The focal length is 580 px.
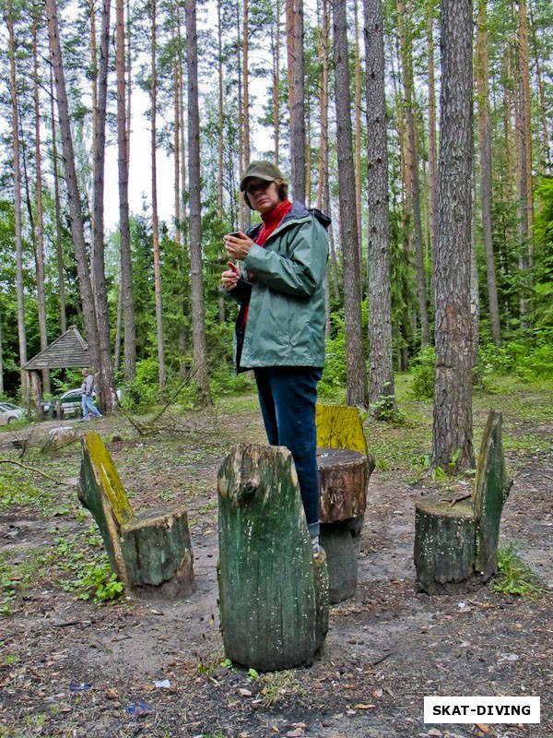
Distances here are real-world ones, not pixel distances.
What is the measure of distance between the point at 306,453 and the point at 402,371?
2501 centimetres

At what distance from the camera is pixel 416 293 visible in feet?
84.3

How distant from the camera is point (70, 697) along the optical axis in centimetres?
237

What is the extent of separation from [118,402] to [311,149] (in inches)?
909

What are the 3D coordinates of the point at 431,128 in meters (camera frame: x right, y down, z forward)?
(5.71, -8.83, 21.48)

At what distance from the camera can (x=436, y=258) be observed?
6.17 metres

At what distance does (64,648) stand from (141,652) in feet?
1.30

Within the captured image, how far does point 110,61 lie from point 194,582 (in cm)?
2161

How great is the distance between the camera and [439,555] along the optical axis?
10.8 feet

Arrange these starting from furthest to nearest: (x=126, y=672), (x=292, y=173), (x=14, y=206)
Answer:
(x=14, y=206) > (x=292, y=173) > (x=126, y=672)

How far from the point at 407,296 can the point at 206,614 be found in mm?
21789

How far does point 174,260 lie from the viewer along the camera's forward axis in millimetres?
23500

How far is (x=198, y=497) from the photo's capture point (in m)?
5.98

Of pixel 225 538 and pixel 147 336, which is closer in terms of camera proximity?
pixel 225 538

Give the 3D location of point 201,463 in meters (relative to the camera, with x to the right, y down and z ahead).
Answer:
(-1.01, 1.27, 7.88)

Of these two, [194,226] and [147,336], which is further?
[147,336]

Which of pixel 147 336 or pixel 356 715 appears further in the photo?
pixel 147 336

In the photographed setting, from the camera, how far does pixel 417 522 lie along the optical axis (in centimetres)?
345

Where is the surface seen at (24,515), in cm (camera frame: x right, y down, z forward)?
(-242, 140, 560)

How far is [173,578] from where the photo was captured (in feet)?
11.3

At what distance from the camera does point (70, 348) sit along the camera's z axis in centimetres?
2097

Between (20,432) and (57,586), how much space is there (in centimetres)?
1131

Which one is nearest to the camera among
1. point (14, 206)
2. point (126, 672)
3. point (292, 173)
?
point (126, 672)
